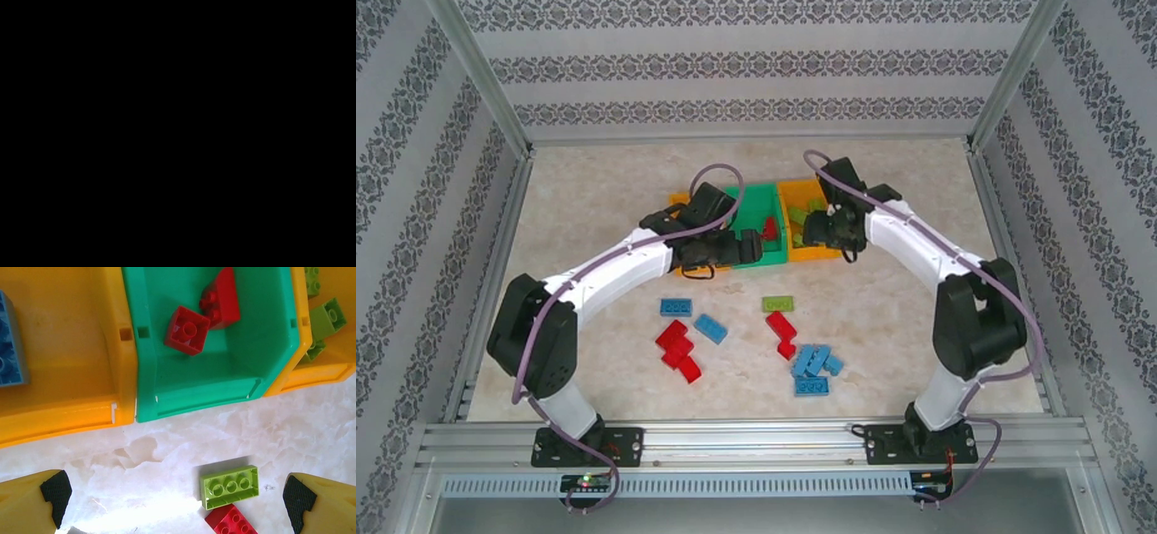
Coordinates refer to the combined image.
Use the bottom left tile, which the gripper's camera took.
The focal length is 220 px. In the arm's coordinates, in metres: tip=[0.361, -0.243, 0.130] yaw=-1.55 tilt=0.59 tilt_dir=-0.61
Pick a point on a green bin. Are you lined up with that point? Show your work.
Green bin: pixel (200, 392)
Going straight down, the gripper lands at: (130, 440)
Error right in the image ~ 0.047 m
Error up in the image ~ 0.043 m
Image right, in the arm's axes = (cos(yaw), sin(yaw)) = (cos(-1.55), sin(-1.55)) = (0.021, -1.000)
Image up, in the arm's axes = (-sin(yaw), cos(yaw)) = (1.000, 0.021)
Move = error right * image right + error up * image up = 0.047 * (0.021, -1.000) + 0.043 * (1.000, 0.021) = (0.044, -0.046) m
Target = tip + move = (0.361, -0.243) + (0.044, -0.046) = (0.405, -0.289) m
Length of the move = sqrt(0.044**2 + (-0.046)**2) = 0.064 m
Lined up (within 0.02 m)? 0.064 >= 0.02, so no
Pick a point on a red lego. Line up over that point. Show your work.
Red lego: pixel (231, 522)
Going straight down, the gripper lands at: (130, 440)
Error right in the image ~ 0.096 m
Error up in the image ~ -0.084 m
Image right, in the arm's axes = (cos(yaw), sin(yaw)) = (cos(-1.55), sin(-1.55)) = (0.021, -1.000)
Image up, in the arm's axes = (-sin(yaw), cos(yaw)) = (1.000, 0.021)
Move = error right * image right + error up * image up = 0.096 * (0.021, -1.000) + (-0.084) * (1.000, 0.021) = (-0.082, -0.098) m
Target = tip + move = (0.361, -0.243) + (-0.082, -0.098) = (0.279, -0.341) m
Length of the move = sqrt((-0.082)**2 + (-0.098)**2) = 0.128 m
Lined up to begin with (within 0.02 m)? 0.128 >= 0.02, so no
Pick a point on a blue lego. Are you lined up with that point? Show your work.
Blue lego: pixel (11, 345)
Going straight down, the gripper lands at: (130, 440)
Error right in the image ~ -0.088 m
Error up in the image ~ 0.077 m
Image right, in the arm's axes = (cos(yaw), sin(yaw)) = (cos(-1.55), sin(-1.55)) = (0.021, -1.000)
Image up, in the arm's axes = (-sin(yaw), cos(yaw)) = (1.000, 0.021)
Move = error right * image right + error up * image up = -0.088 * (0.021, -1.000) + 0.077 * (1.000, 0.021) = (0.075, 0.090) m
Target = tip + move = (0.361, -0.243) + (0.075, 0.090) = (0.436, -0.153) m
Length of the move = sqrt(0.075**2 + 0.090**2) = 0.117 m
Lined up (within 0.02 m)? 0.117 >= 0.02, so no
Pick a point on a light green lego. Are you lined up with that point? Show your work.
Light green lego: pixel (229, 486)
Going straight down, the gripper lands at: (130, 440)
Error right in the image ~ 0.103 m
Error up in the image ~ -0.053 m
Image right, in the arm's axes = (cos(yaw), sin(yaw)) = (cos(-1.55), sin(-1.55)) = (0.021, -1.000)
Image up, in the arm's axes = (-sin(yaw), cos(yaw)) = (1.000, 0.021)
Move = error right * image right + error up * image up = 0.103 * (0.021, -1.000) + (-0.053) * (1.000, 0.021) = (-0.051, -0.104) m
Target = tip + move = (0.361, -0.243) + (-0.051, -0.104) = (0.310, -0.347) m
Length of the move = sqrt((-0.051)**2 + (-0.104)**2) = 0.116 m
Lined up (within 0.02 m)? 0.116 >= 0.02, so no
